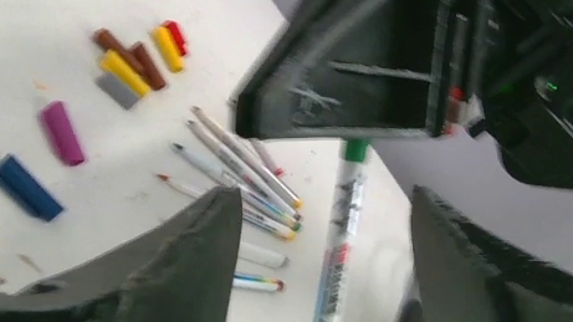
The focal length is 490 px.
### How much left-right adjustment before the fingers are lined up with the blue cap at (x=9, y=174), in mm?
168mm left.

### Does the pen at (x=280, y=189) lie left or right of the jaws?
Left.

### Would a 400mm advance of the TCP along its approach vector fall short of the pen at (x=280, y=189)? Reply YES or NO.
NO.

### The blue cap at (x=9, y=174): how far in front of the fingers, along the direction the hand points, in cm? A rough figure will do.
Around 7cm.

